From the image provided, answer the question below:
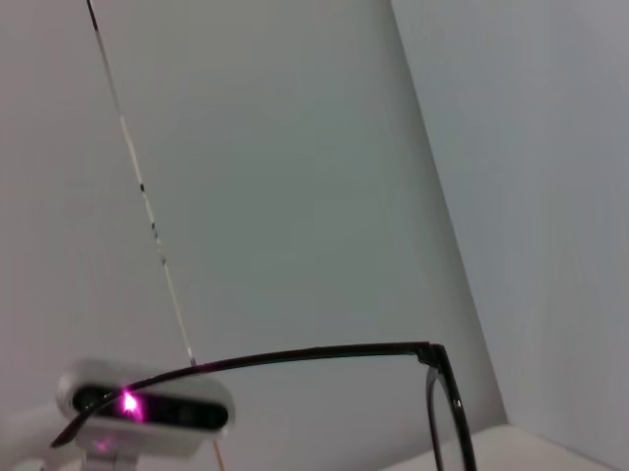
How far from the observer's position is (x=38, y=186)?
25.76 inches

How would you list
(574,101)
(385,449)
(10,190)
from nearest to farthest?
(574,101) < (10,190) < (385,449)

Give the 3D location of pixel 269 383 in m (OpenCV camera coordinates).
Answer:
(-0.062, 0.178, 0.723)

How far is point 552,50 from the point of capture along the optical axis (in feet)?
1.796

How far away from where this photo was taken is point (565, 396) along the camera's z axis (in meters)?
0.676

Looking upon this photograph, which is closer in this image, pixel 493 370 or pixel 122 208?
pixel 122 208

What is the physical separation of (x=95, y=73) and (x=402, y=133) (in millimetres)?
379

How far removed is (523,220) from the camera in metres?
0.658

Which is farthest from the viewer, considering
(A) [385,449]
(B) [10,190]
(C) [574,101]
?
(A) [385,449]

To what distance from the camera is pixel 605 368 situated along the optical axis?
0.594 metres

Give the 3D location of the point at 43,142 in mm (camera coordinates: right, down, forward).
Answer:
(-303, -104, 657)

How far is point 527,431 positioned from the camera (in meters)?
0.784

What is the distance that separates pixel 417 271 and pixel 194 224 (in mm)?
296

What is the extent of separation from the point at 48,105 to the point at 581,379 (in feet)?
2.125

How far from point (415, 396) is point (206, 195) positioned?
1.230 feet

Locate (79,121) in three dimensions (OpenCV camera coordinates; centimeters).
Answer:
(-26.9, -12.9, 66.8)

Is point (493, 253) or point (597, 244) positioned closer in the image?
point (597, 244)

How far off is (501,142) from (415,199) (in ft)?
0.518

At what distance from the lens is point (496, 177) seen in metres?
0.684

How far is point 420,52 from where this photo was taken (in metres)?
0.774

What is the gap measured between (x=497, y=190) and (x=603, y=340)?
19.9 centimetres

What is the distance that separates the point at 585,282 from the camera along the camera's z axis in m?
0.587

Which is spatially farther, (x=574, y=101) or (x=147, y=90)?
(x=147, y=90)
